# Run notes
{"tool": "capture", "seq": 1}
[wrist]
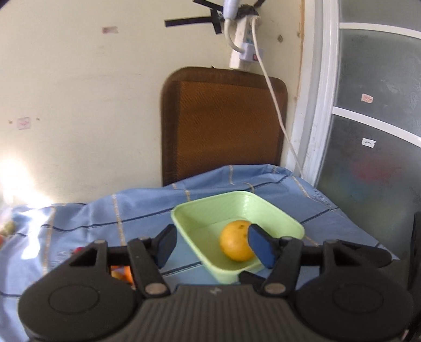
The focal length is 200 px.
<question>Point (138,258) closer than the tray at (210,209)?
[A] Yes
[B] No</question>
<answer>[A] Yes</answer>
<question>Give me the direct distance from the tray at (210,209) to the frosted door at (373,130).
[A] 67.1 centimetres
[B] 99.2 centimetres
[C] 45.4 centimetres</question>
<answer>[C] 45.4 centimetres</answer>
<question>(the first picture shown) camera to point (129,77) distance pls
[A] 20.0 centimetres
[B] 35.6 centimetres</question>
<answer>[B] 35.6 centimetres</answer>
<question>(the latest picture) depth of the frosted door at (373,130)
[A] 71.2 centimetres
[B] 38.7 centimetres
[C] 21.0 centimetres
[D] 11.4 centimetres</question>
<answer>[B] 38.7 centimetres</answer>
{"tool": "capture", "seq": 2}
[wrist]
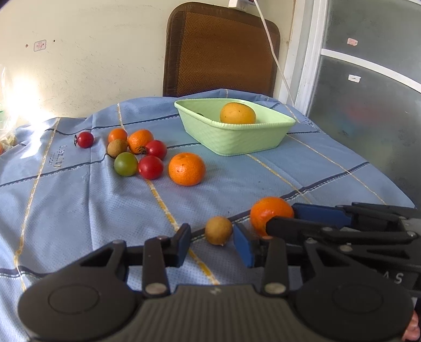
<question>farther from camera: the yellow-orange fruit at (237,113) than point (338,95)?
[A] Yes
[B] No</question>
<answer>[B] No</answer>
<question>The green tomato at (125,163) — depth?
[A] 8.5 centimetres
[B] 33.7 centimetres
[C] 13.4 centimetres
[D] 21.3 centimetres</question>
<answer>[D] 21.3 centimetres</answer>
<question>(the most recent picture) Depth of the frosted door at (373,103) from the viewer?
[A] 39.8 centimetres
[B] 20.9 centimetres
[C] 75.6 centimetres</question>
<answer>[A] 39.8 centimetres</answer>
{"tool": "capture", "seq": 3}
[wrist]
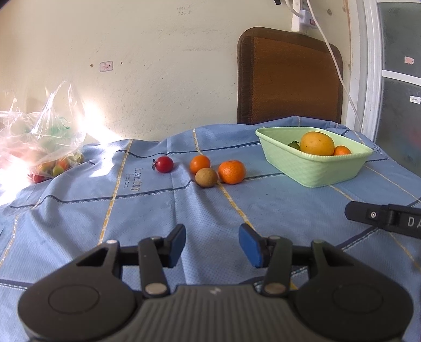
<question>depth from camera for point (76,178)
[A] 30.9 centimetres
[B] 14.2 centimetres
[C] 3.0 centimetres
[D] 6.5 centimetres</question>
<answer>[A] 30.9 centimetres</answer>
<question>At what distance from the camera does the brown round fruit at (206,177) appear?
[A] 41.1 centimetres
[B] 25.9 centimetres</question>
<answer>[B] 25.9 centimetres</answer>
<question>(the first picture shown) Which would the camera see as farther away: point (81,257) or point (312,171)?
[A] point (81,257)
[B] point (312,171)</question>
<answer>[B] point (312,171)</answer>
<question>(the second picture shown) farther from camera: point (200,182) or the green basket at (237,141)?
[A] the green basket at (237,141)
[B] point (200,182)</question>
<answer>[A] the green basket at (237,141)</answer>
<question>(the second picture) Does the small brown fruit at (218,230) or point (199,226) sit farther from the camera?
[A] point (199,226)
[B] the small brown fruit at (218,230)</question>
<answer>[A] point (199,226)</answer>
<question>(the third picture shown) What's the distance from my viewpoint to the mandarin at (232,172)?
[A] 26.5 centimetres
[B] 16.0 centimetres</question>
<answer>[A] 26.5 centimetres</answer>
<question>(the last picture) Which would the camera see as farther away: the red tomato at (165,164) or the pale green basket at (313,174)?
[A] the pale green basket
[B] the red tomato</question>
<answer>[B] the red tomato</answer>
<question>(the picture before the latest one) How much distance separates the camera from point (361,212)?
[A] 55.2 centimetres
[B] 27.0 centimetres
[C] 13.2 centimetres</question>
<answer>[C] 13.2 centimetres</answer>
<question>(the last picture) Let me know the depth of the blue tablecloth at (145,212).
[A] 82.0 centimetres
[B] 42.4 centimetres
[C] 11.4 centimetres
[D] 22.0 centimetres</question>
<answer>[D] 22.0 centimetres</answer>
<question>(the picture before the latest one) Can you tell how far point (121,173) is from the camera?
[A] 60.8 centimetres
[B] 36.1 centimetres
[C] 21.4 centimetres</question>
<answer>[C] 21.4 centimetres</answer>
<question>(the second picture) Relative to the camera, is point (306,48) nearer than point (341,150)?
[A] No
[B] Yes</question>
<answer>[A] No</answer>
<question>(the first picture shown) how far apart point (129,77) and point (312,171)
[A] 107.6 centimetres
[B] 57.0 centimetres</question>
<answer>[B] 57.0 centimetres</answer>
